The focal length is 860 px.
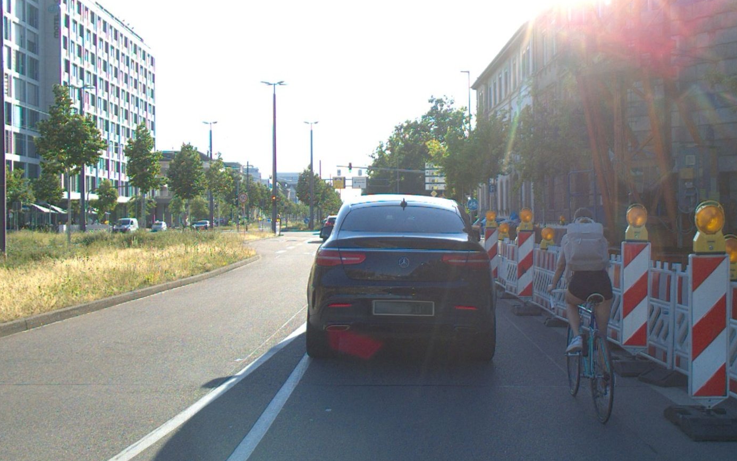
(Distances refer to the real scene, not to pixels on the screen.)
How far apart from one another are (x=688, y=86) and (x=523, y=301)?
4936mm

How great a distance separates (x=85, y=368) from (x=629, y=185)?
9.34 m

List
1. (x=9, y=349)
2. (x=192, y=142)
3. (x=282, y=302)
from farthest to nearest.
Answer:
(x=192, y=142)
(x=282, y=302)
(x=9, y=349)

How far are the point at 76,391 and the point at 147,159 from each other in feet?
109

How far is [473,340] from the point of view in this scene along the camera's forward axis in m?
8.89

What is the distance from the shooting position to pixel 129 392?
7540 mm

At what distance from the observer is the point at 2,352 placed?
9.63 m

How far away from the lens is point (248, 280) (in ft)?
67.4

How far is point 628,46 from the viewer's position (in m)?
14.2

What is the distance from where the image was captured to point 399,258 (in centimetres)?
830

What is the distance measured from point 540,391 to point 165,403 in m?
3.26

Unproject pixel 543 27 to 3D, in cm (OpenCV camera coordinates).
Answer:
(977, -1074, 4708)

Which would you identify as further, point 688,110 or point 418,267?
point 688,110

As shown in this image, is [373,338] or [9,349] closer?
[373,338]

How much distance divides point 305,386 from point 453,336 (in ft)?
6.60

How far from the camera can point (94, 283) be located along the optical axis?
17.3 m

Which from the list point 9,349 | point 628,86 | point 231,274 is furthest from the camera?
point 231,274

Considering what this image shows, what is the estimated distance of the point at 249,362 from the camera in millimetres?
8972

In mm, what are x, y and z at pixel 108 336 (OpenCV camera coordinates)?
(-3233, 1256, 10965)

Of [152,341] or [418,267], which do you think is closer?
[418,267]

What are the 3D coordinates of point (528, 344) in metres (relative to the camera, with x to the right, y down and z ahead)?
(1.96, 1.33, 10.48)

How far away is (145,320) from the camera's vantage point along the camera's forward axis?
12.5 m

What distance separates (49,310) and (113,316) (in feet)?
2.98
